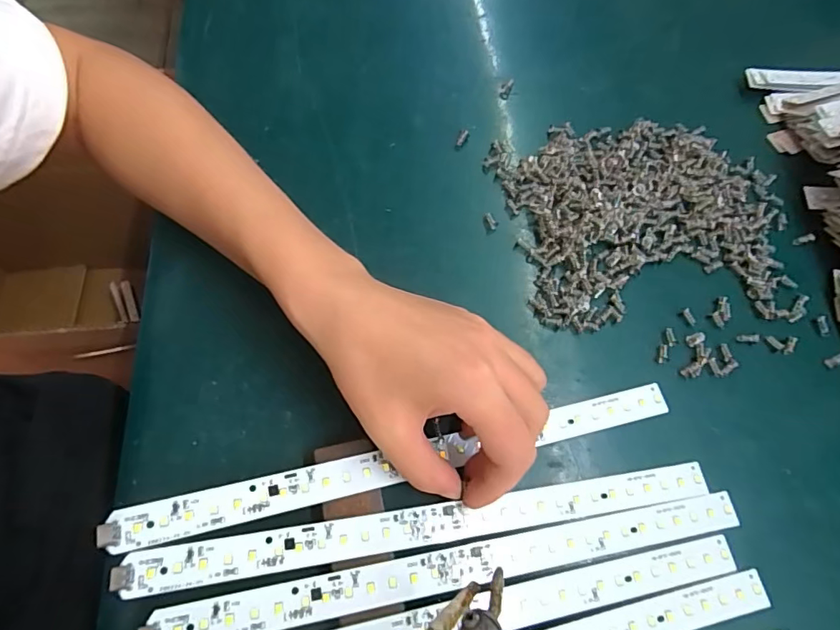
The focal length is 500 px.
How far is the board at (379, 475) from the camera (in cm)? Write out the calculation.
Endpoints: (95, 539), (663, 396)
Physical size ≈ 29.3 cm
Size in pixels = sqrt((663 - 95)^2 + (539 - 396)^2) = 586 px
Depth = focal length * physical size / size in pixels = 500 * 29.3 / 586 = 25.0 cm
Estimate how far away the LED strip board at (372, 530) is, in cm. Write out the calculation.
Endpoints: (111, 579), (704, 485)
Physical size ≈ 28.8 cm
Size in pixels = sqrt((704 - 111)^2 + (579 - 485)^2) = 600 px
Depth = focal length * physical size / size in pixels = 500 * 28.8 / 600 = 24.0 cm
